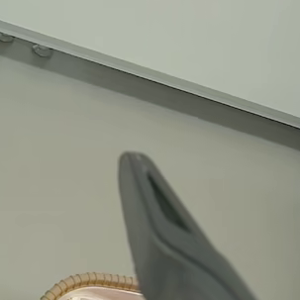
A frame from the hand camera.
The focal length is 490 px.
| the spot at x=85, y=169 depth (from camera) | 70.4 centimetres |
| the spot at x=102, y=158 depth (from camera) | 73.2 centimetres |
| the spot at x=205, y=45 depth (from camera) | 77.1 centimetres |
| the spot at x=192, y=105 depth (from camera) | 91.6 centimetres |
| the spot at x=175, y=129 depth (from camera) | 85.2 centimetres |
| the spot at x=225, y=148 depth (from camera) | 88.0 centimetres |
